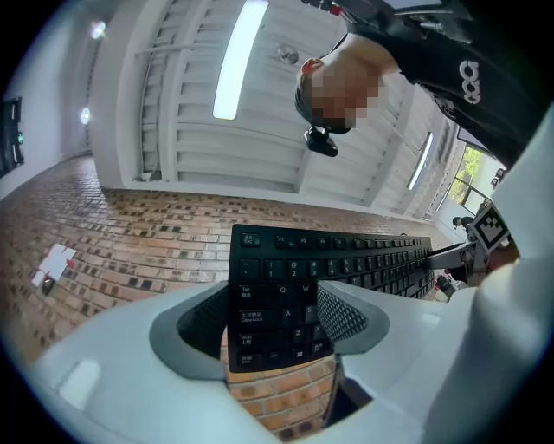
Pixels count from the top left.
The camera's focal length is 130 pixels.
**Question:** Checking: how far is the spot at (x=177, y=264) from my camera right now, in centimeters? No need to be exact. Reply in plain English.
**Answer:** The depth of the spot at (x=177, y=264) is 49 centimeters.

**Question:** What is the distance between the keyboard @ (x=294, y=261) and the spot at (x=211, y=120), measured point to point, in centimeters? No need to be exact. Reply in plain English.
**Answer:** distance from the keyboard @ (x=294, y=261) to the spot at (x=211, y=120) is roughly 157 centimeters

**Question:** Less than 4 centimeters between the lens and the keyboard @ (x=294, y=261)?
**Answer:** No

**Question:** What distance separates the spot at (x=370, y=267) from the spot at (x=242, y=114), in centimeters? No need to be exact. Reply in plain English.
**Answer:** The straight-line distance between the spot at (x=370, y=267) and the spot at (x=242, y=114) is 156 centimeters.

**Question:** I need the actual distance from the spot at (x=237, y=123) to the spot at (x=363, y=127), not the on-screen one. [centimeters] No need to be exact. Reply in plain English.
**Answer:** The distance separating the spot at (x=237, y=123) and the spot at (x=363, y=127) is roughly 168 centimeters.

